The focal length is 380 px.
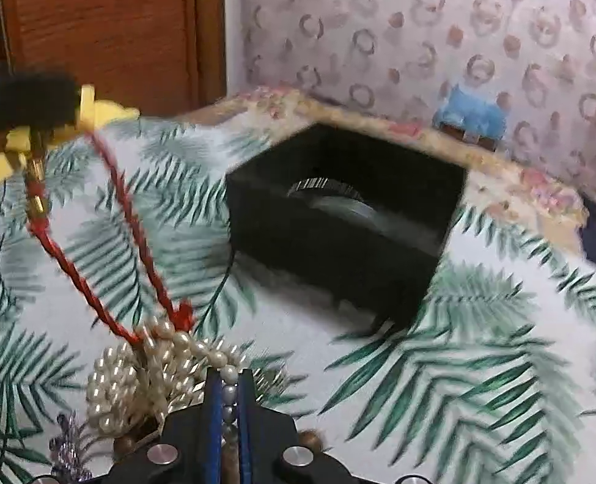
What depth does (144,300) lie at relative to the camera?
0.677 ft

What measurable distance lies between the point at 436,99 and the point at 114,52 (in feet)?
5.237

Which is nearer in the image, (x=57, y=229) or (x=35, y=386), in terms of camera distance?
(x=35, y=386)

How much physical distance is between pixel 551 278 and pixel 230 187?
0.258 meters

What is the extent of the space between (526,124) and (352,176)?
1.889 meters

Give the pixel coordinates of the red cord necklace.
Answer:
(134, 227)

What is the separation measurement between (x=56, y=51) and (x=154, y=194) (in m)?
0.842

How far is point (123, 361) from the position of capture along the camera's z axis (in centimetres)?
16.0

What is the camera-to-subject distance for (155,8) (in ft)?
3.348

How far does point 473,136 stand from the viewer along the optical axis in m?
1.689

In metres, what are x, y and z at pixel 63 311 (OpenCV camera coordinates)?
(-0.140, 0.040, 0.193)

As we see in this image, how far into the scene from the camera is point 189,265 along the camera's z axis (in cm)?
23.5

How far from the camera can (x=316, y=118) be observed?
1.342 m

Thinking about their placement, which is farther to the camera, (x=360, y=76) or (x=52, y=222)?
(x=360, y=76)

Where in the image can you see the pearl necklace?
(164, 365)

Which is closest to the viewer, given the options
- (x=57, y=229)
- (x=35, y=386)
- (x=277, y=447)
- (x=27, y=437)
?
(x=277, y=447)

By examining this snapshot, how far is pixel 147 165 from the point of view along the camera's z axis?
1.136 feet

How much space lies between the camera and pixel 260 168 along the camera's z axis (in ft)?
0.801

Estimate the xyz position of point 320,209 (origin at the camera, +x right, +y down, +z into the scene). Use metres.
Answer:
(0.011, -0.016, 0.193)
